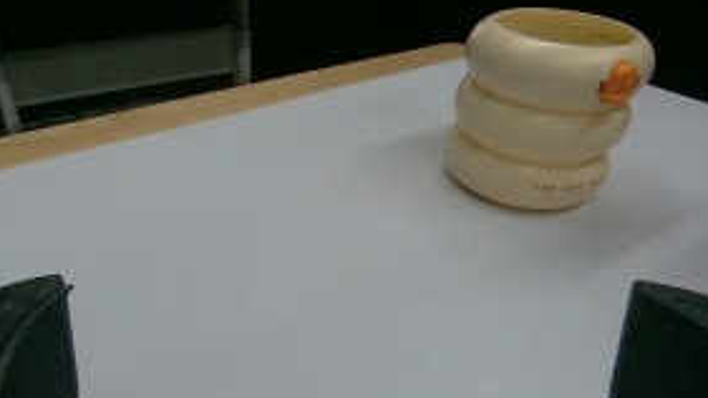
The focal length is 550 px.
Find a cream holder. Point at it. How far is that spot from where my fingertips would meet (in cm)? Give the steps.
Where the fingertips would meet: pixel (337, 301), depth ≈ 11.2 cm
Cream holder: pixel (560, 61), depth ≈ 27.9 cm
Ahead = object depth - fingertip depth = 27.9 - 11.2 = 16.7 cm
Right of the fingertips ≈ 13.1 cm
Down from the fingertips ≈ -11.4 cm
Straight-line distance = √(ahead² + right² + down²) = √(16.7² + 13.1² + (-11.4)²) = 24.1 cm
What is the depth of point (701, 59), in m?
0.778
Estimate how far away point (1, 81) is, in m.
1.448
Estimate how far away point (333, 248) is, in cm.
30.4
